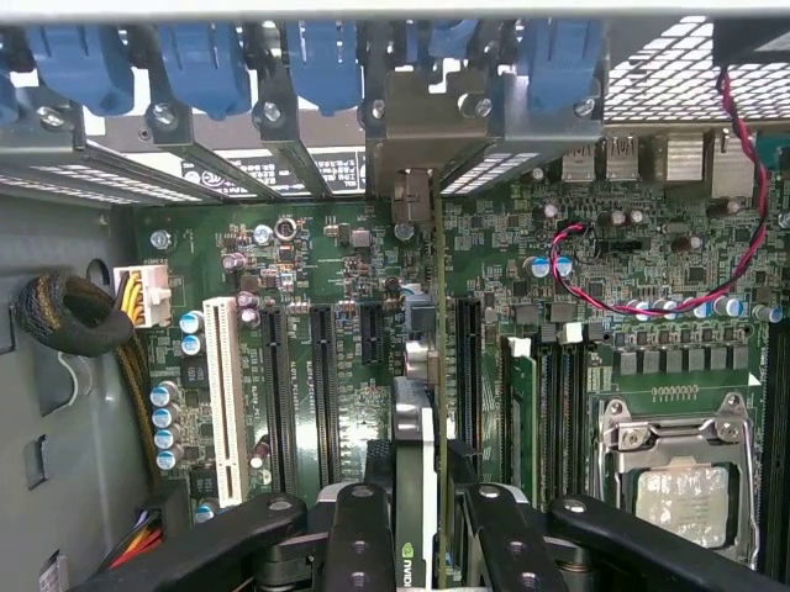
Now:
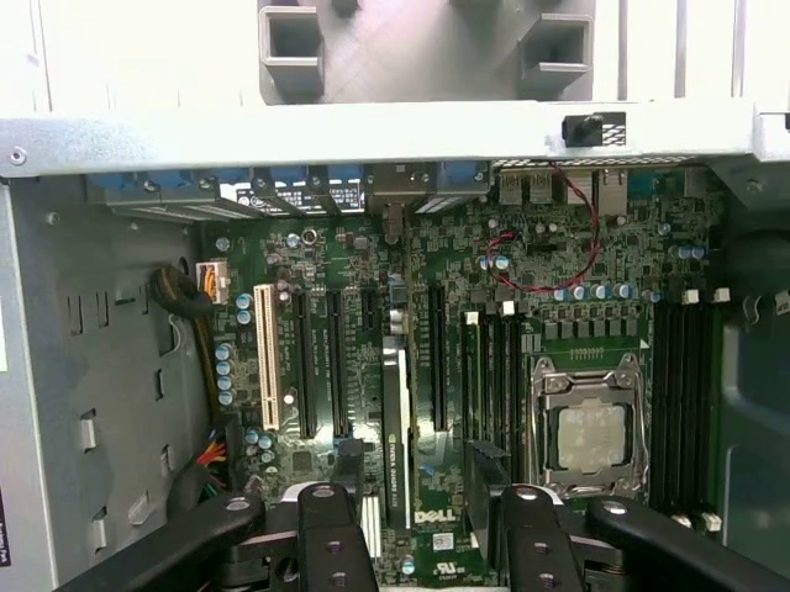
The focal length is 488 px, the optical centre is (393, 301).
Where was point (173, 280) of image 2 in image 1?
[57, 297]
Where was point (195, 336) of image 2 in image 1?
[121, 372]
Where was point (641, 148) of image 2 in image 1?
out of view
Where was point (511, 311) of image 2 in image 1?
[578, 337]
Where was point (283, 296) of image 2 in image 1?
[247, 315]
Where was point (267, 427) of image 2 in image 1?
[224, 503]
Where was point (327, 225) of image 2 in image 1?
[312, 212]
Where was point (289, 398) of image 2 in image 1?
[257, 460]
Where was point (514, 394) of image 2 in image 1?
[575, 450]
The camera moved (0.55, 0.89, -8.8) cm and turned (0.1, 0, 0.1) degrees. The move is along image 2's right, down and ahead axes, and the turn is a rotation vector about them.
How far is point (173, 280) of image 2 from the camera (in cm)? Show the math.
In image 1: (57, 297)
Lens distortion: small
Corrected for the turn = (57, 297) rotated by (-0.1, 0, -0.1) degrees = (57, 298)
Disparity in x = 57 - 173 = -116 px
Pixels from centre = 57 - 393 = -336 px
Depth = (focal length * move right - pixels from centre * move ahead) / disparity = (488 * 0.55 - (-336) * (-8.8)) / (-116) = (268.4 - 2956.8) / (-116) = -2688.4 / (-116) = 23.2 cm
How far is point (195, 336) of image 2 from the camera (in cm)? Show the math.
In image 1: (121, 372)
Lens distortion: small
Corrected for the turn = (121, 372) rotated by (-0.1, 0, -0.1) degrees = (121, 373)
Disparity in x = 121 - 195 = -74 px
Pixels from centre = 121 - 393 = -272 px
Depth = (focal length * move right - pixels from centre * move ahead) / disparity = (488 * 0.55 - (-272) * (-8.8)) / (-74) = (268.4 - 2393.6) / (-74) = -2125.2 / (-74) = 28.7 cm
